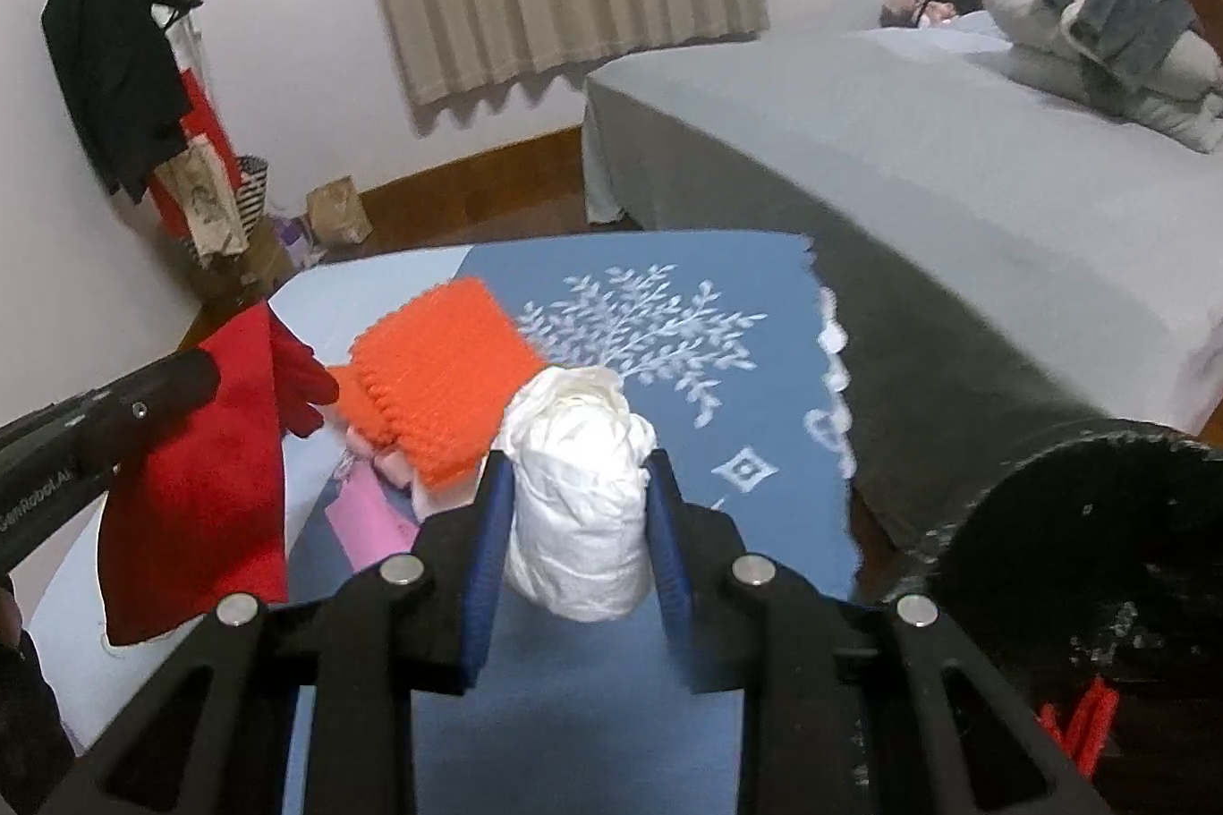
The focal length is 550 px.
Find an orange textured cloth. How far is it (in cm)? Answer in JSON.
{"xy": [442, 366], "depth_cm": 30.5}
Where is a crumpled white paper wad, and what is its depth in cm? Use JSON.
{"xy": [576, 500], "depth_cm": 10.7}
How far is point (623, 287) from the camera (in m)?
0.448
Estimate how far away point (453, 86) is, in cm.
190.6
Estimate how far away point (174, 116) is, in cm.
92.1
